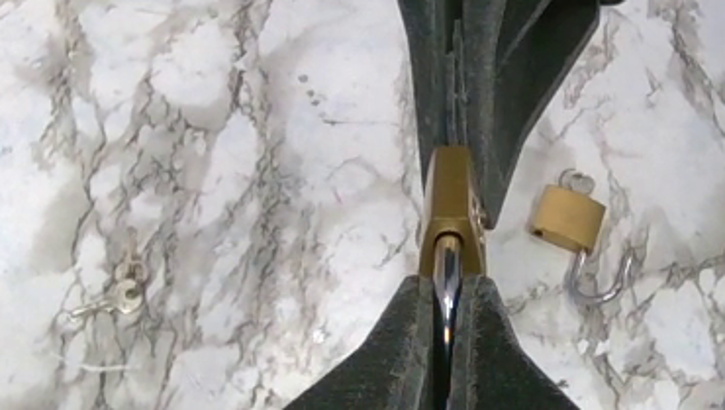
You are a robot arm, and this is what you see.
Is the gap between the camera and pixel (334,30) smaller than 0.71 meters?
yes
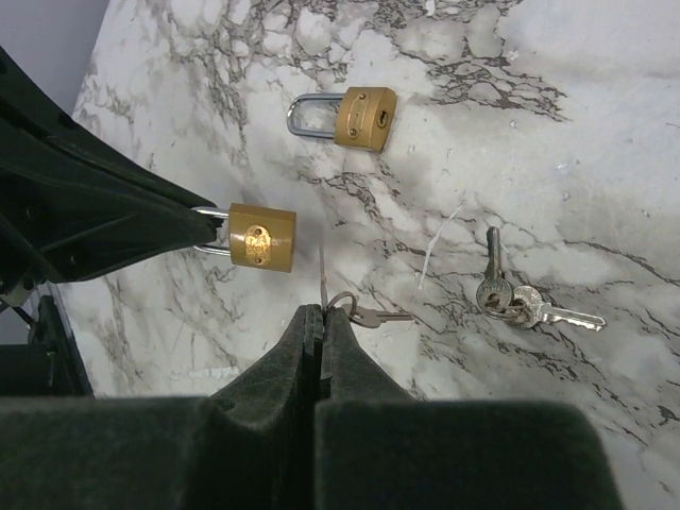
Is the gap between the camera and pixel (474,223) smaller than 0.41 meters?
yes
